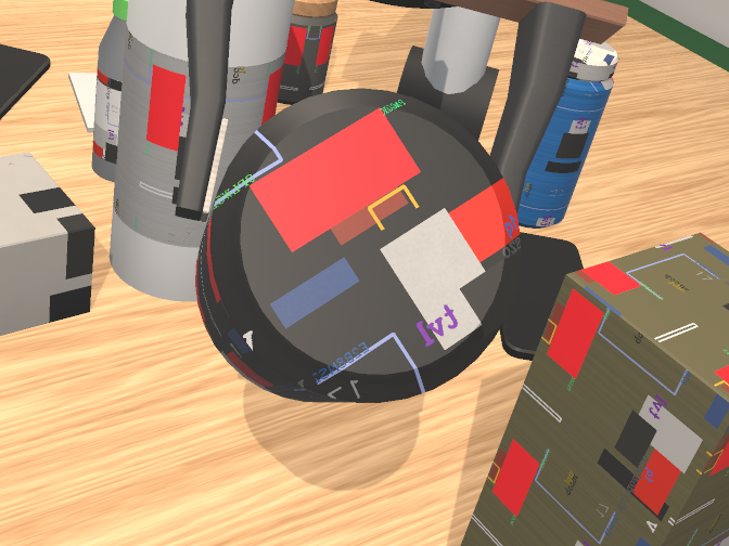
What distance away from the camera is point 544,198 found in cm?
74.8

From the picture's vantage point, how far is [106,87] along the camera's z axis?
2.187 feet

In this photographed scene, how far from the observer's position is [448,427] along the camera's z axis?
56.7cm

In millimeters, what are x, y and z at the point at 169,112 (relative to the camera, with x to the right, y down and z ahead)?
(-104, -86, 540)

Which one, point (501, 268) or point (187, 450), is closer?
point (501, 268)

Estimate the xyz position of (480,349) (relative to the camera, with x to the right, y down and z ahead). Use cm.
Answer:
(2.6, 1.7, 22.7)

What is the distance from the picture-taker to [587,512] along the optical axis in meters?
0.36

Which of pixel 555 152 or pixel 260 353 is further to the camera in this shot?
pixel 555 152

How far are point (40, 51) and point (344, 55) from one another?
282 millimetres

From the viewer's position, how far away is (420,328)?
0.22 meters

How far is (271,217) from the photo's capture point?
21.6 centimetres

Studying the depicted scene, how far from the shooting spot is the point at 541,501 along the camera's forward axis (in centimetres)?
37.9

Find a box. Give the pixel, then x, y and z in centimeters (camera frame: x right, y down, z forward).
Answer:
(3, 244), at (-18.6, -1.5, 52.1)

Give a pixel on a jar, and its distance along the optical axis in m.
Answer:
(358, 250), 0.219 m

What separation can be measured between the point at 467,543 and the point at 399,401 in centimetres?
16.3

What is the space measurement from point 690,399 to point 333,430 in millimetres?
263

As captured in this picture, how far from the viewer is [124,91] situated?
22.01 inches
